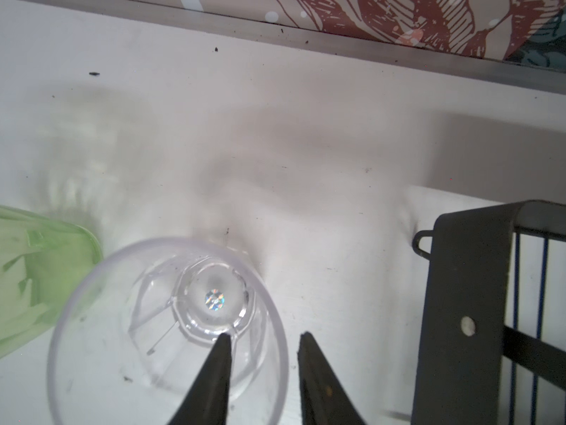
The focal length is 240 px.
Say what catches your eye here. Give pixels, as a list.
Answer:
- clear tumbler (168, 330)

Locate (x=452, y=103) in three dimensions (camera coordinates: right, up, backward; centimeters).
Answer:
(13.0, 7.9, -19.5)

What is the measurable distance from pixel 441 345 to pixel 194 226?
16.6cm

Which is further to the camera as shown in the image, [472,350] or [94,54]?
[94,54]

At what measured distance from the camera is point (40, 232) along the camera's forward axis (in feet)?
0.386

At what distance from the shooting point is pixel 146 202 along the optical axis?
0.174 meters

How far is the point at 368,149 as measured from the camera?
187mm

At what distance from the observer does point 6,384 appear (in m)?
0.157

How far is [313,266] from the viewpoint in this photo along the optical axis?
17.8 centimetres

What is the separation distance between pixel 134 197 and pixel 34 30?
0.532 ft

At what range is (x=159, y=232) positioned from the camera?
172 millimetres

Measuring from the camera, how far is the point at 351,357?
0.174m

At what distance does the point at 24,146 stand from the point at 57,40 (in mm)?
87

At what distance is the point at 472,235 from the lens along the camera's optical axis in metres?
0.131

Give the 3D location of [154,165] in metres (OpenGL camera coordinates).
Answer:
(-0.100, 0.034, -0.176)

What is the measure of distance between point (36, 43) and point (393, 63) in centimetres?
30.3

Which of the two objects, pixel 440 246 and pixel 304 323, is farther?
pixel 304 323

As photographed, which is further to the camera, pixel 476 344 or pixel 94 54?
pixel 94 54
